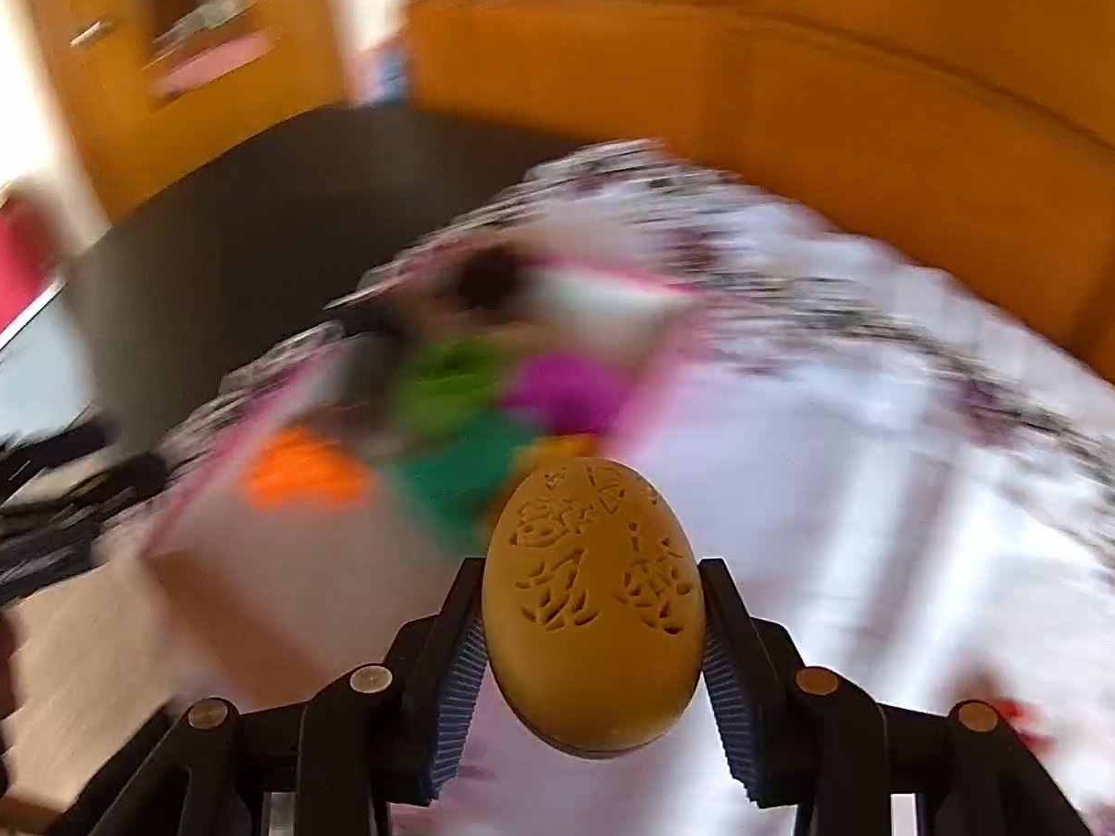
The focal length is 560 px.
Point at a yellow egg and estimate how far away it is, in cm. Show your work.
Pixel: (591, 586)
Edge pixels: (483, 628), (699, 586)
Span in the image = √((699 - 483)² + (628 - 586)²) = 220 px
Real span ≈ 4.2 cm
Depth = focal length · real span / span in the image = 560 · 4.2 / 220 = 10.7 cm
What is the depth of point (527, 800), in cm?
17.9
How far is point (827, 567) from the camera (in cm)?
23.7
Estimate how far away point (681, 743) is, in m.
0.192
